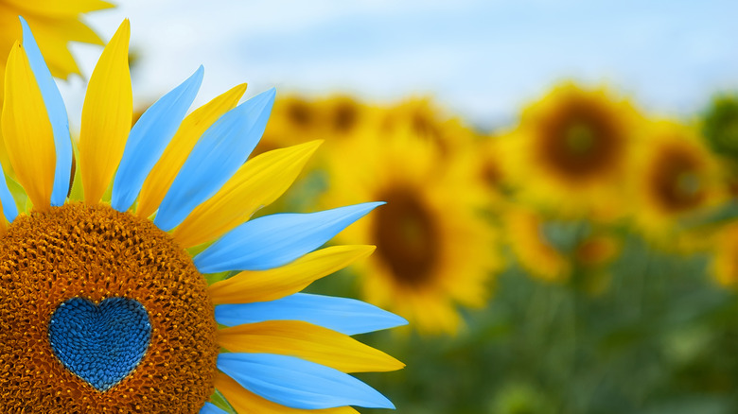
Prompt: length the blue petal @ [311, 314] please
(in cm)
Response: approx. 6.9 cm

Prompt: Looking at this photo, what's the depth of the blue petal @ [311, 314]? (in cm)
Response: approx. 40.5 cm

